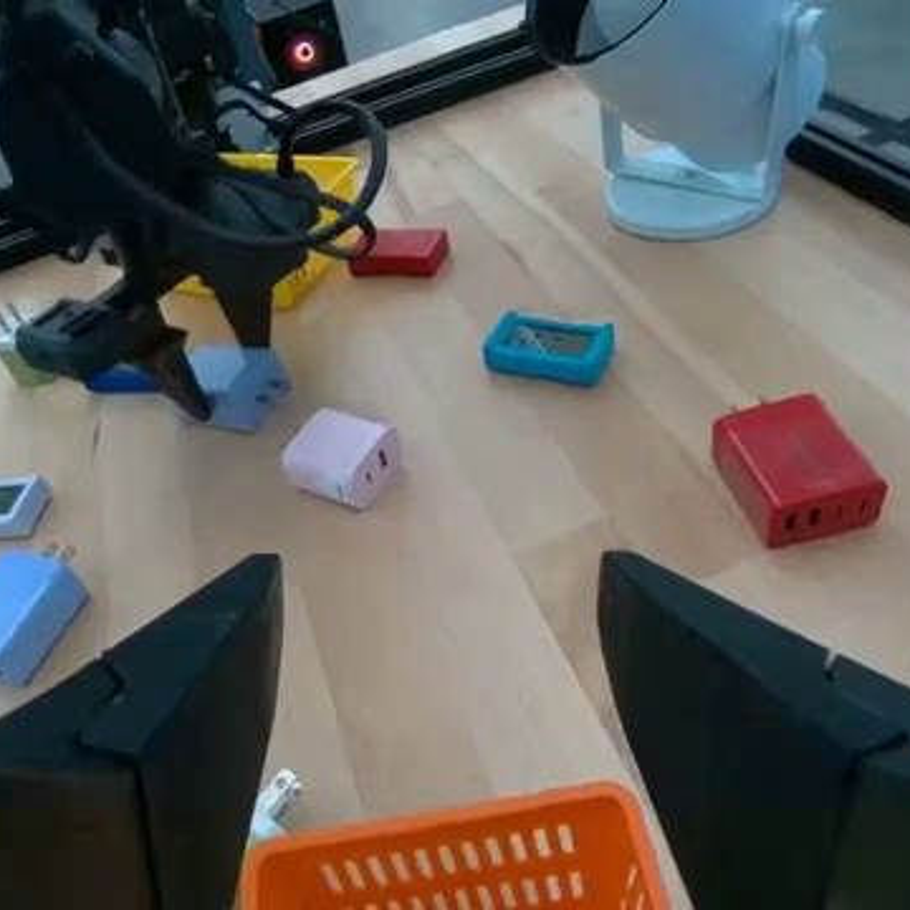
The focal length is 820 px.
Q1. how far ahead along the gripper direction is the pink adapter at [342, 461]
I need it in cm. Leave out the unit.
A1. 27.4

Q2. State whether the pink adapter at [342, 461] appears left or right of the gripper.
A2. left

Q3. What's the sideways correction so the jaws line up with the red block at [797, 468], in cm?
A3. 16.0 to the right

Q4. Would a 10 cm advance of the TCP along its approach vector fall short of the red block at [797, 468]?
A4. yes

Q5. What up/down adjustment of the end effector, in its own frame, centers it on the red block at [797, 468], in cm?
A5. 6.7 down

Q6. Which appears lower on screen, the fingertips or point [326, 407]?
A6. the fingertips

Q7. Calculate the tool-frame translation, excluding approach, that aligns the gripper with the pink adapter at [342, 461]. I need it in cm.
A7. 2.6 to the left, then 8.9 down

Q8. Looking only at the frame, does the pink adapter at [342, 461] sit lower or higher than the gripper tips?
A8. higher

